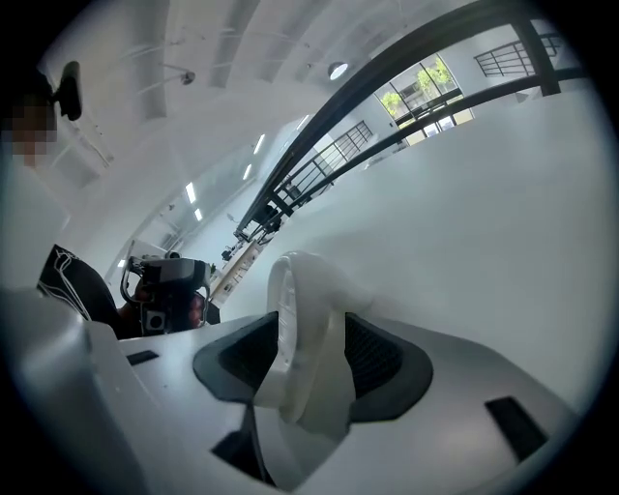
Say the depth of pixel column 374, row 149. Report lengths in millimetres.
About 458 millimetres from the camera.
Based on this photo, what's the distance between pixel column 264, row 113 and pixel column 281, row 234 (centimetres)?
About 405.8 centimetres apart.
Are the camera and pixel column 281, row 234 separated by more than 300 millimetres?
Yep.
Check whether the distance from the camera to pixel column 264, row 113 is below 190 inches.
Yep.
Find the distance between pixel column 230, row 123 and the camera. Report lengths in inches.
92.1 inches, roughly.
